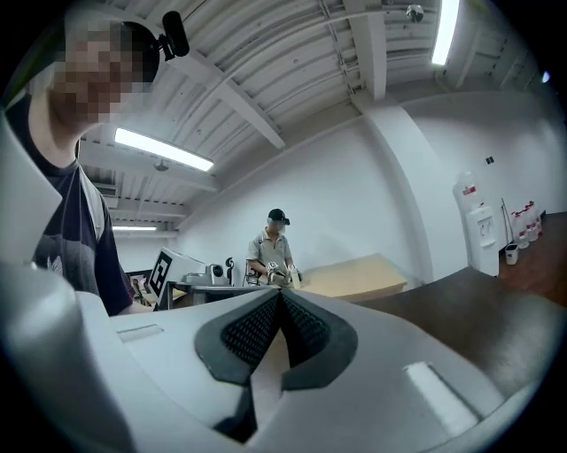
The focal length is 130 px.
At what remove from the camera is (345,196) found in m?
1.662

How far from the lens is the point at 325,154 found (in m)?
1.774

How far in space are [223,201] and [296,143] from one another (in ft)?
6.104

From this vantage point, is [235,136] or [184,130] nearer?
[184,130]

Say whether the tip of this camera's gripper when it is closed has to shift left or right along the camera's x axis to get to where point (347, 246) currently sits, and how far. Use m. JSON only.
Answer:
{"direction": "right", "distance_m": 0.853}

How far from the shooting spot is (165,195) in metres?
2.623

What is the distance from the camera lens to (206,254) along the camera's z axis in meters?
3.009

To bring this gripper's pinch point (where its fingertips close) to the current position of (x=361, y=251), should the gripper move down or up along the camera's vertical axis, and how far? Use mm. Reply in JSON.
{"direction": "down", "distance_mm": 284}

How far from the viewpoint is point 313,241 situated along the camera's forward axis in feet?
6.101

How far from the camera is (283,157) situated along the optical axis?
208.7cm

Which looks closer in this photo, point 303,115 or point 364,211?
point 364,211

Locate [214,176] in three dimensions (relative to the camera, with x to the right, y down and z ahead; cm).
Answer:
(-148.3, -106.7, 264.1)

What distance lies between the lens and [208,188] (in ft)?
8.171

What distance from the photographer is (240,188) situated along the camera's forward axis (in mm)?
2501

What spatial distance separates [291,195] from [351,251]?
117.4 cm

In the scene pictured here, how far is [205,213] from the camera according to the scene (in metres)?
3.019

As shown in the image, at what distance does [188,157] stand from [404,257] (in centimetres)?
285.1

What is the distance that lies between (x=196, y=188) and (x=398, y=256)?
13.265 feet

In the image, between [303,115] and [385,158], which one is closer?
[385,158]

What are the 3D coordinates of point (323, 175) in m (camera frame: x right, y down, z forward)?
(0.578, -0.709, 1.794)

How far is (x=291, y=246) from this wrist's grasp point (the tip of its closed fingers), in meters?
1.922

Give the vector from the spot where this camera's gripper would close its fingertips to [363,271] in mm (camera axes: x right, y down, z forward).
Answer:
(712, 348, 930)

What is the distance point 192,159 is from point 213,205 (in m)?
1.674

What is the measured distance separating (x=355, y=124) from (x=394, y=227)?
5.116 ft

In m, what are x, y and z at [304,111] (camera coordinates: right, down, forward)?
(0.320, -1.728, 1.647)
